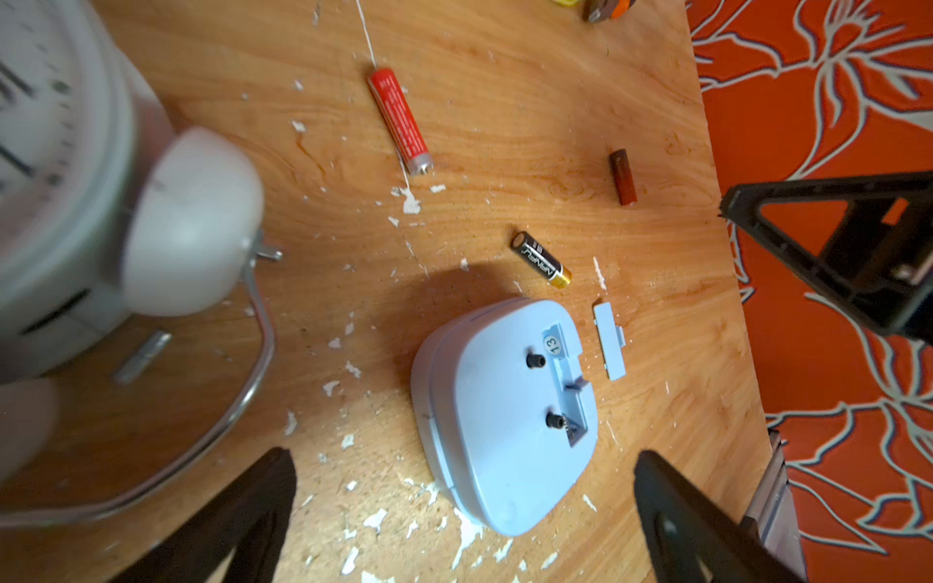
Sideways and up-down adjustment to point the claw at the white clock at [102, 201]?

8.0 cm to the left, then 7.1 cm up

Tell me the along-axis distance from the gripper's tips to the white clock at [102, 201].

0.8 cm

